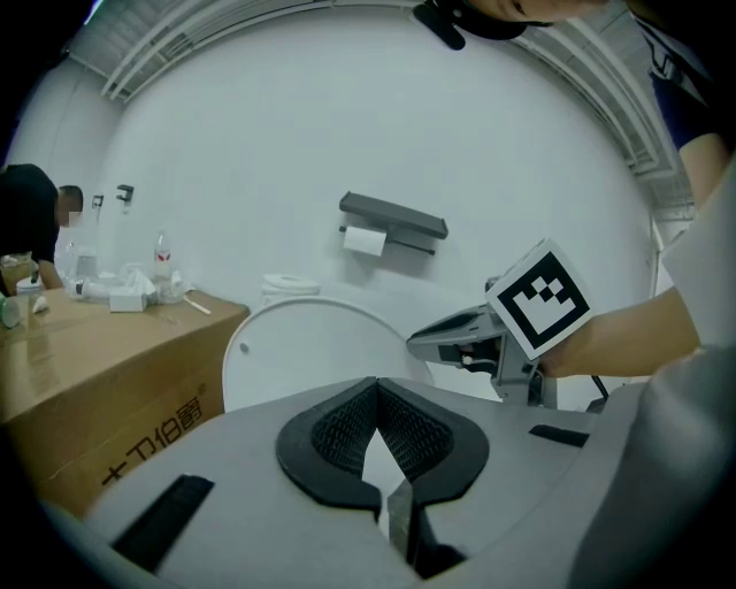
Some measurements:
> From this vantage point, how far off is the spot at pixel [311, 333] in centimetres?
22 cm
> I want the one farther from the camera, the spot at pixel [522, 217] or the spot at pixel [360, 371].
the spot at pixel [522, 217]
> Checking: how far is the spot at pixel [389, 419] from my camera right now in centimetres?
9 cm
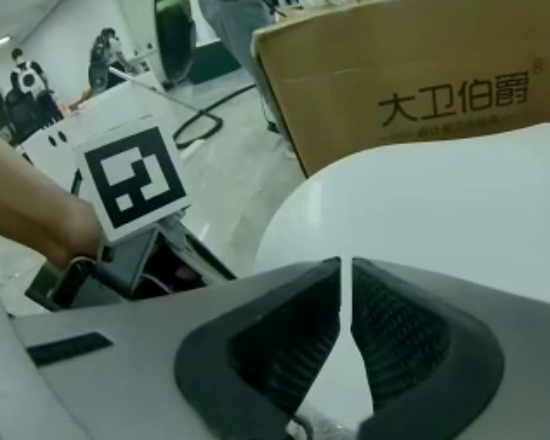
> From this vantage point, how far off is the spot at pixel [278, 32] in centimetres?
42 cm
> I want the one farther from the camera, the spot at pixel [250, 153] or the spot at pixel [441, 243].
the spot at pixel [250, 153]
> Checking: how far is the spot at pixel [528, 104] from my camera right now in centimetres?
35 cm
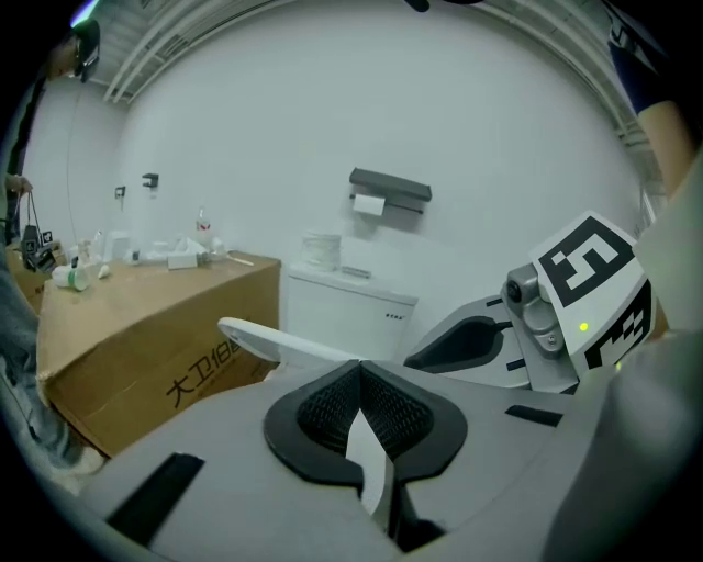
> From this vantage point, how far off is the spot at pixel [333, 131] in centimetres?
51 cm
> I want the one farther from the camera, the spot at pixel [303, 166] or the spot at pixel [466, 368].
the spot at pixel [303, 166]
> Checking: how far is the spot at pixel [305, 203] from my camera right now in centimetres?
63 cm
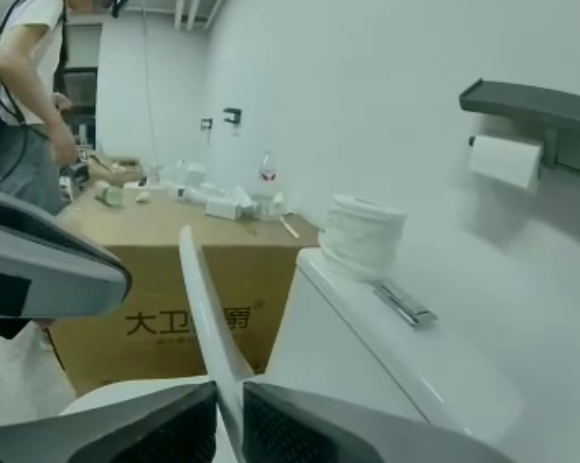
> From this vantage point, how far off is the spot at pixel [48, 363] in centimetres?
62 cm
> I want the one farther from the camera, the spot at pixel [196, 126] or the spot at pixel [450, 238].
the spot at pixel [196, 126]
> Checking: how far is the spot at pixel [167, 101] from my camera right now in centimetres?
302 cm
